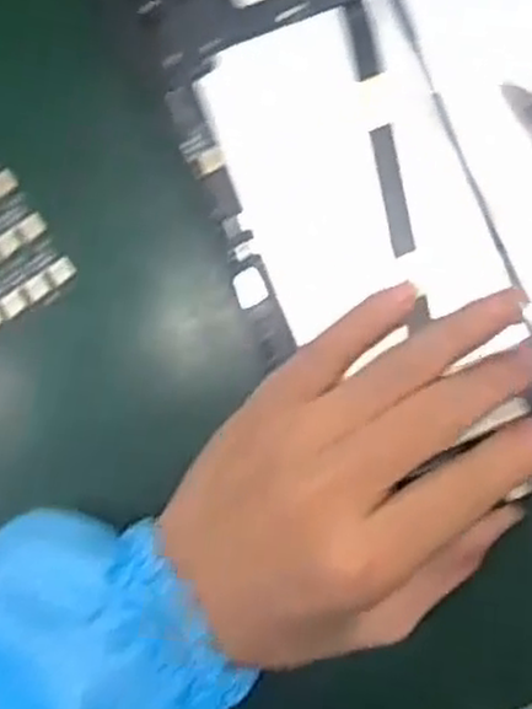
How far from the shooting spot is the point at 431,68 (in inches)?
11.99

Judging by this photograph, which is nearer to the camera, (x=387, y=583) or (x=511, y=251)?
(x=387, y=583)

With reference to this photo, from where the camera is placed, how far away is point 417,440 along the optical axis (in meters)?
0.261

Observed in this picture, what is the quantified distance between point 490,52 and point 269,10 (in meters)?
0.080

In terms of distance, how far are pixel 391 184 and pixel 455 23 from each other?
63 millimetres

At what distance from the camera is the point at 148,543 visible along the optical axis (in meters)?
0.299

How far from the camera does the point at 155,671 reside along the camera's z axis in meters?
0.277

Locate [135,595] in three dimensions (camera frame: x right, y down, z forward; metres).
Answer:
(-0.038, 0.071, 0.283)

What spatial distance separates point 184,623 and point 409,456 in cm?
8.5

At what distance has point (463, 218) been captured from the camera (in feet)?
1.005

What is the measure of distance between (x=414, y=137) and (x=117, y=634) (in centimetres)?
18.6

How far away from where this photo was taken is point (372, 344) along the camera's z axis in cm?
28.2

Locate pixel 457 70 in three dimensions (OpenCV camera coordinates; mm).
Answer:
(68, -101, 303)

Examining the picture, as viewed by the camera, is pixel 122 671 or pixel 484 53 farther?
pixel 484 53

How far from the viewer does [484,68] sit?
301mm

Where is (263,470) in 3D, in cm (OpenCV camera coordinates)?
(0.0, 3.4, 27.7)

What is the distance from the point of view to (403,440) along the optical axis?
0.851 ft

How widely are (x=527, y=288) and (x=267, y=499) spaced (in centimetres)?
11.4

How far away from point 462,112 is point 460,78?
12 mm

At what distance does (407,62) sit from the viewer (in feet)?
1.000
